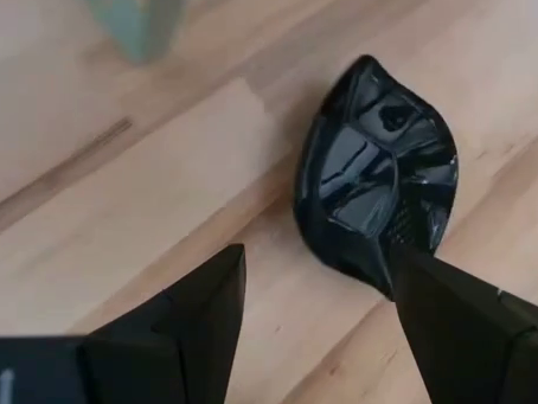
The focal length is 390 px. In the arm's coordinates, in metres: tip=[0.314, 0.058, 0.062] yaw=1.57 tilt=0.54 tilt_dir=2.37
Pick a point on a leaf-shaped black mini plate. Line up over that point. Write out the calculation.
Leaf-shaped black mini plate: at (378, 171)
Spot straight below the gripper: (249, 243)
Gap right in the image ≈ 0.050 m
Gap up in the image ≈ 0.032 m
Image right, in the arm's axes = (cos(yaw), sin(yaw)) = (cos(1.57), sin(1.57)) = (0.001, 1.000)
Image up, in the arm's axes = (-sin(yaw), cos(yaw)) = (-1.000, 0.001)
Move = gap right × image right + gap up × image up = 0.050 × (0.001, 1.000) + 0.032 × (-1.000, 0.001) = (-0.032, 0.050) m
Target = tip + move = (0.314, 0.058) + (-0.032, 0.050) = (0.282, 0.108) m
Length of the move = √((-0.032)² + 0.050²) = 0.059 m
Lined up before moving (within 0.02 m)? 0.059 ≥ 0.02, so no
